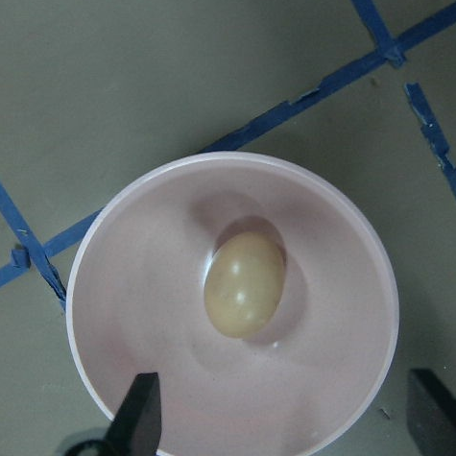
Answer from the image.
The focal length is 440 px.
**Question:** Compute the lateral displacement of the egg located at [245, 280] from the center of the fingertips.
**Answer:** left by 0.013 m

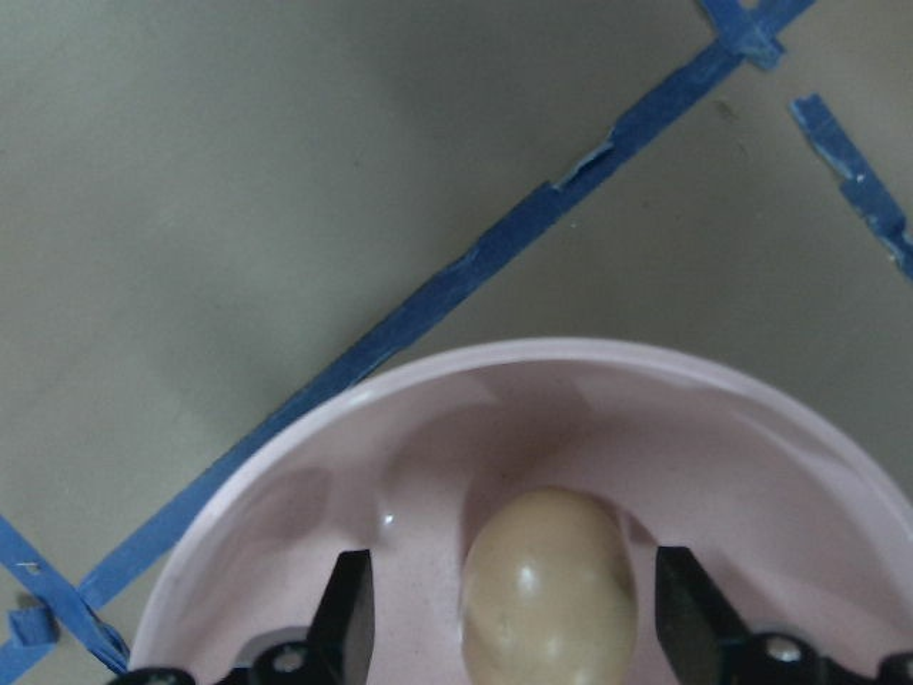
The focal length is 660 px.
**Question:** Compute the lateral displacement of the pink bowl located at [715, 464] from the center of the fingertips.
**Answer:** right by 0.045 m

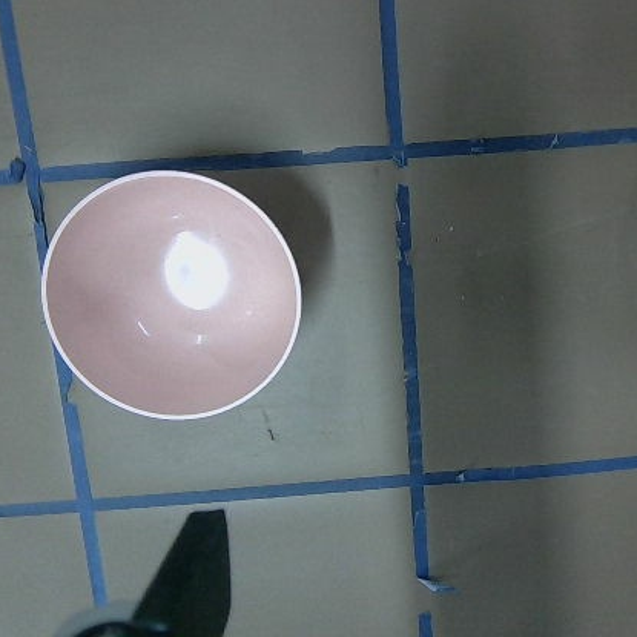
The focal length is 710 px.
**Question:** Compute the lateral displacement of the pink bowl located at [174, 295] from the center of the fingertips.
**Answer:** left by 0.152 m

